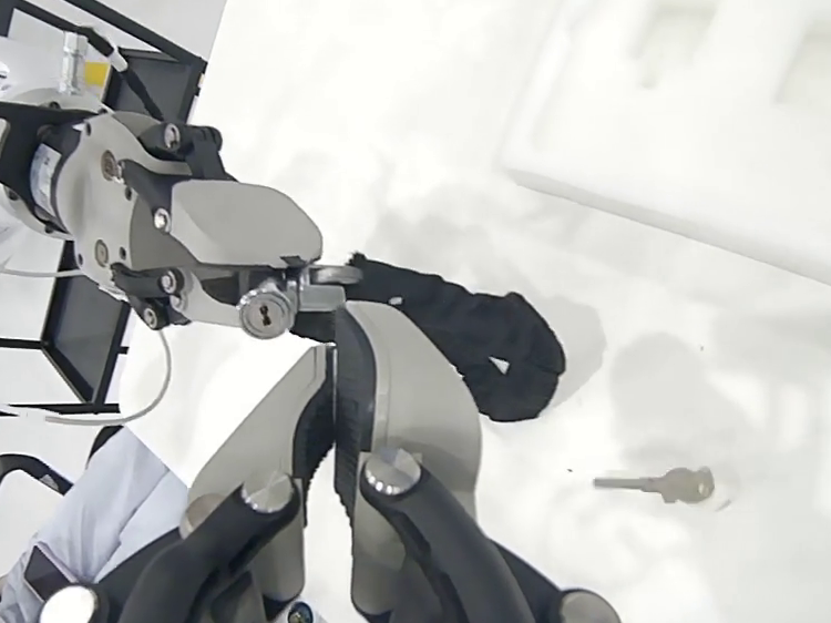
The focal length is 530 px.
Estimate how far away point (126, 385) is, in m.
0.707
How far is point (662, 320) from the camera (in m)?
0.327
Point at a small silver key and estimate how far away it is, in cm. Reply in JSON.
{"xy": [658, 483], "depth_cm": 32.2}
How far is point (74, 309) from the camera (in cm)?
130.1
